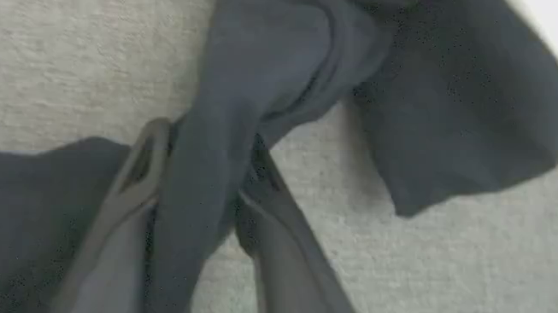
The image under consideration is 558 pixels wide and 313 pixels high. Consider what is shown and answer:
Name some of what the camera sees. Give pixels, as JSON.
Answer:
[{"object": "garment", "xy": [289, 39]}]

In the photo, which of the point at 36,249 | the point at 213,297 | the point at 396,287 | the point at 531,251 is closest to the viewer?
the point at 36,249

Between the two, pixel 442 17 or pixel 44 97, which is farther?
pixel 442 17

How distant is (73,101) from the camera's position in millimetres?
117

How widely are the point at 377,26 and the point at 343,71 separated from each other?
25 mm

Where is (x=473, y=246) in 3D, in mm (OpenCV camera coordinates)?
(65, 30, 165)

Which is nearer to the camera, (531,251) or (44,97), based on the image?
(44,97)

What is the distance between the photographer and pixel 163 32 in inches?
5.20

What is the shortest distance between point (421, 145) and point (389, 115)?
13 millimetres

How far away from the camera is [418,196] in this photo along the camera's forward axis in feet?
0.49

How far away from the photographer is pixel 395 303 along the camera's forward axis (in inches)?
5.85

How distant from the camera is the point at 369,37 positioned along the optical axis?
14.6 cm

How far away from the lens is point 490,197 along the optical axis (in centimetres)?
17.2

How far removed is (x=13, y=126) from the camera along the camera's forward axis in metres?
0.11

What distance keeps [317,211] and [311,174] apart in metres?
0.01

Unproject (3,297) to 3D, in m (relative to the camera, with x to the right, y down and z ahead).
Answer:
(-0.070, 0.037, 0.100)

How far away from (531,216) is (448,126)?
5.7cm

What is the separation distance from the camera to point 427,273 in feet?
0.51
